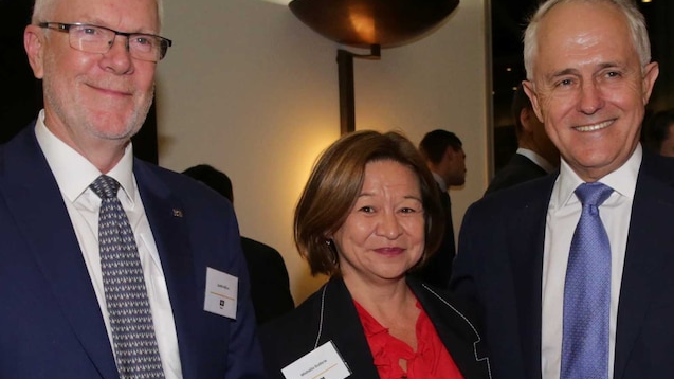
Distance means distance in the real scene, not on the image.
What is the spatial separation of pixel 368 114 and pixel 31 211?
12.4 ft

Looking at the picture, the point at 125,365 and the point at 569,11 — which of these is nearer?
the point at 125,365

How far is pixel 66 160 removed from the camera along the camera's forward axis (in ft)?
5.58

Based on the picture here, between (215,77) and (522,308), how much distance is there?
2.69 meters

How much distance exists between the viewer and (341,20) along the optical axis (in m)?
4.64

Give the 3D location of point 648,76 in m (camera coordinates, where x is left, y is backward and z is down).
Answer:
(-0.73, -1.99, -0.27)

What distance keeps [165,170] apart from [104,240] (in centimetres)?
33

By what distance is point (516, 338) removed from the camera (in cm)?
202

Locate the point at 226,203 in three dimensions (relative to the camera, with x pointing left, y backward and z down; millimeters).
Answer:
(258, -1987, 33)

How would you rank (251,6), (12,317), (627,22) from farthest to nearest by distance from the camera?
(251,6)
(627,22)
(12,317)

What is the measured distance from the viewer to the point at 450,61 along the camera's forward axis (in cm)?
589

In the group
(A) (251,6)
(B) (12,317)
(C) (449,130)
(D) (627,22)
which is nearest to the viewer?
(B) (12,317)

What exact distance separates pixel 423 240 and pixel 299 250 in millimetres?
340

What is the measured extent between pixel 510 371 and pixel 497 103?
449cm

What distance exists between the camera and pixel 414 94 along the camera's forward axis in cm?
561

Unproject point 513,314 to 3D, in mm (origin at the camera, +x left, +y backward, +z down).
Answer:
(-427, -2046, 303)

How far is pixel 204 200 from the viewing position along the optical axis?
1.95m

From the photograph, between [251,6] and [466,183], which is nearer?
[251,6]

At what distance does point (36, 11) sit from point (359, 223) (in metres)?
0.89

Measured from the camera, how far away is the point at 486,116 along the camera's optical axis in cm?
619

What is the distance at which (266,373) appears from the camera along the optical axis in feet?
6.53

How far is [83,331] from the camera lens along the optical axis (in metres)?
1.55

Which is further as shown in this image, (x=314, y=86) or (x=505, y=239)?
(x=314, y=86)
